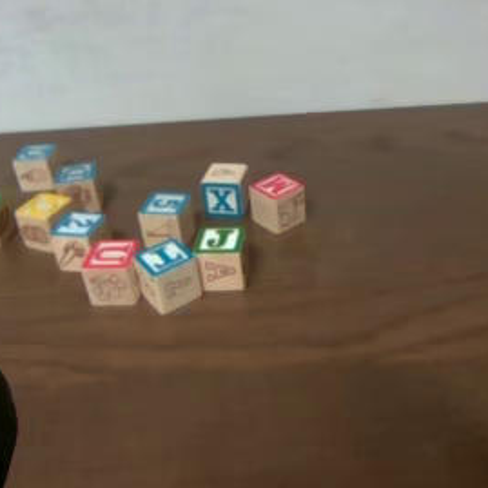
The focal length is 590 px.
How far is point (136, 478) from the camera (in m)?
0.270
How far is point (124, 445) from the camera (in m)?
0.285
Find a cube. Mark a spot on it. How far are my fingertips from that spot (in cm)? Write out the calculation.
Where the fingertips would meet: pixel (300, 420), depth ≈ 9.5 cm
Cube: pixel (107, 267), depth ≈ 35.9 cm
Ahead = object depth - fingertip depth = 35.9 - 9.5 = 26.4 cm
Right of the fingertips ≈ -11.8 cm
Down from the fingertips ≈ 0.4 cm
Total distance = sqrt(ahead^2 + right^2 + down^2) = sqrt(26.4^2 + (-11.8)^2 + 0.4^2) = 28.9 cm
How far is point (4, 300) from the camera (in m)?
0.388
